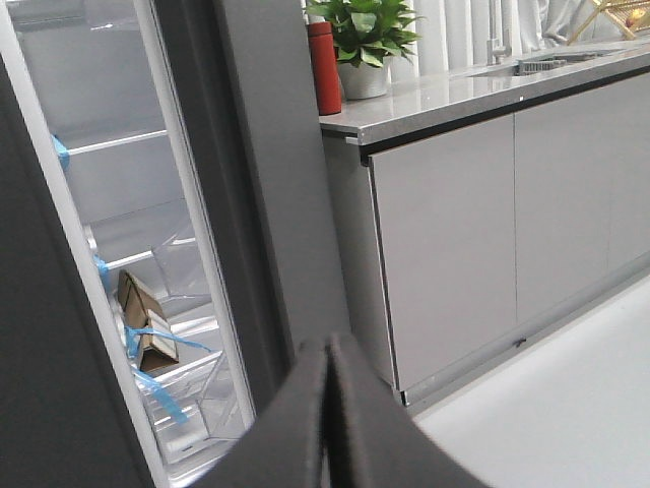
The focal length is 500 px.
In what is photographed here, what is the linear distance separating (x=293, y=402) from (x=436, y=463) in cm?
2.7

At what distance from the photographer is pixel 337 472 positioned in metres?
0.08

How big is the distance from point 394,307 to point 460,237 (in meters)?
0.29

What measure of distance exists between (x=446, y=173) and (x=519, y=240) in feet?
1.34

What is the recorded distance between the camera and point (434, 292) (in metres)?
1.41

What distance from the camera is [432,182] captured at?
131.9 centimetres

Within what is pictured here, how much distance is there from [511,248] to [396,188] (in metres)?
0.52

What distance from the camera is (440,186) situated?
1.34 m

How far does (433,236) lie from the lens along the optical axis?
1364 millimetres

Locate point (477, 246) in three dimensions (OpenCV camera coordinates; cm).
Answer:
(44.0, 3.9, 147.3)

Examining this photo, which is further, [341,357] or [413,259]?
[413,259]

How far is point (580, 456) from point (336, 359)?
1.16 meters

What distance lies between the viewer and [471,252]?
1464mm

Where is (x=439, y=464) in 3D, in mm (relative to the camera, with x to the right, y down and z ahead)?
(15, 31, 67)

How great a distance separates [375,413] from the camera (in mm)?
80

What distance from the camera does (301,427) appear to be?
7.6 cm

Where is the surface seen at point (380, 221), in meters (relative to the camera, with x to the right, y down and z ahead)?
(0.129, -0.031, 1.248)

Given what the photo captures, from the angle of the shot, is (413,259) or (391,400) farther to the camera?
(413,259)

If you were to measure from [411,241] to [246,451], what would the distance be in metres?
1.27

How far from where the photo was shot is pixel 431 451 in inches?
2.78

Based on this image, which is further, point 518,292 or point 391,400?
point 518,292
